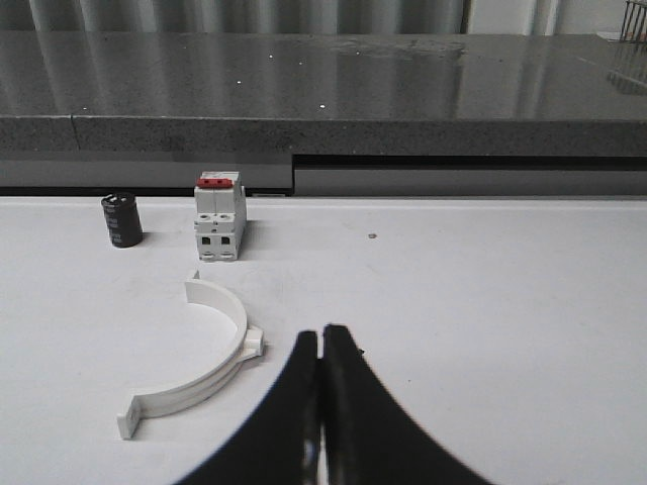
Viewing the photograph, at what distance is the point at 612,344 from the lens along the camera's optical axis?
37.0 centimetres

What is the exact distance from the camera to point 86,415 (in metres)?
0.315

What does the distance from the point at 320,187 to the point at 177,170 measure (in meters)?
0.165

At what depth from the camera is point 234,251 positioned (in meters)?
0.461

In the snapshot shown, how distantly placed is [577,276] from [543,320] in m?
0.081

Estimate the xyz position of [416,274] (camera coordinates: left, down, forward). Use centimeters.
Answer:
(-8.6, 3.9, 44.8)

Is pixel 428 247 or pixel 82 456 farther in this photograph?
pixel 428 247

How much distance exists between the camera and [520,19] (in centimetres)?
102.2

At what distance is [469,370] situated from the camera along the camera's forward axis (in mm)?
346

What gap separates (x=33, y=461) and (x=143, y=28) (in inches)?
37.37

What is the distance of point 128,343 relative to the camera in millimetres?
372

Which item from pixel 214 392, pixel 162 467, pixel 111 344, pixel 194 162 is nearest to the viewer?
pixel 162 467

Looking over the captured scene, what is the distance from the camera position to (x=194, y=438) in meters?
0.300

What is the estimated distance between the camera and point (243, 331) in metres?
0.355

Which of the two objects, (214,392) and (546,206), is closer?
(214,392)

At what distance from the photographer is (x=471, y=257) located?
1.553ft

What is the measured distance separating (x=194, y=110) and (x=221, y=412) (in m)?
0.343

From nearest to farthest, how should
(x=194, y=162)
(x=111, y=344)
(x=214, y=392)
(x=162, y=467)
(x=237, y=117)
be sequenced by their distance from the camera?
(x=162, y=467) < (x=214, y=392) < (x=111, y=344) < (x=237, y=117) < (x=194, y=162)

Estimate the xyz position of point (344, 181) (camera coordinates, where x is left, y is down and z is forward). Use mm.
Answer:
(-28, -58, 579)

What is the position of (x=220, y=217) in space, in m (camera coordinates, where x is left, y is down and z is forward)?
(0.090, -0.012, 0.452)

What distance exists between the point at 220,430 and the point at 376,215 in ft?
0.997

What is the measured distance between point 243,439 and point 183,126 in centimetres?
49.2

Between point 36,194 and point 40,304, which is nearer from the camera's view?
point 40,304
